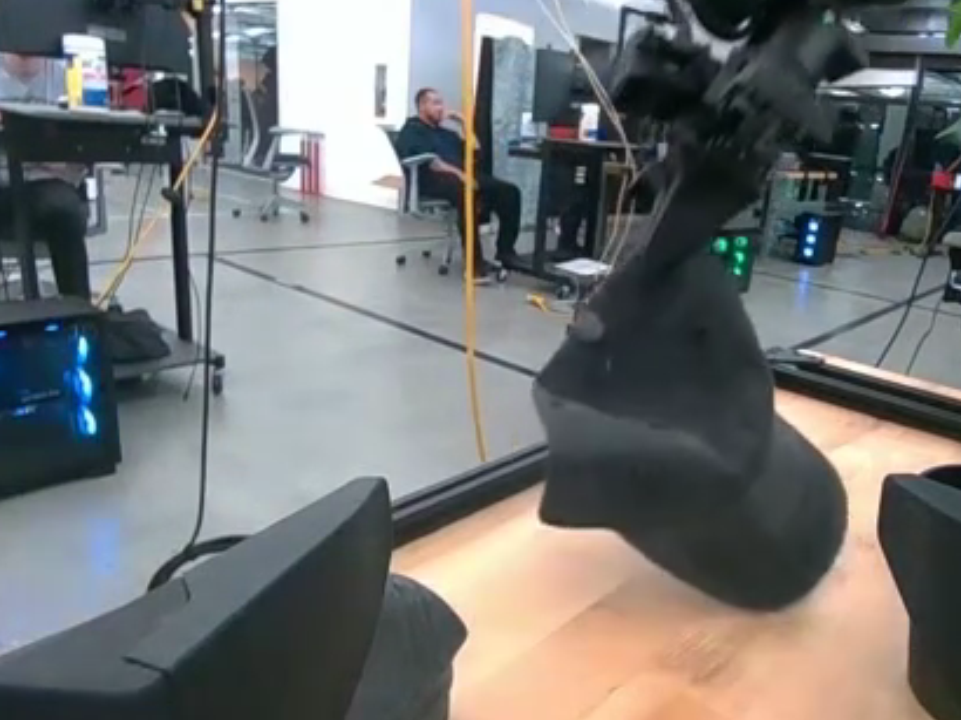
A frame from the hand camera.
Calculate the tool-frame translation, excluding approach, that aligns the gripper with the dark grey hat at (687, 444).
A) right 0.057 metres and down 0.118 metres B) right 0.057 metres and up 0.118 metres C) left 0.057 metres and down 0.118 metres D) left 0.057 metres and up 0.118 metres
A

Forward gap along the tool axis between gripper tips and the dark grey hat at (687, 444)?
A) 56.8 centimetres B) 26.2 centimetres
B

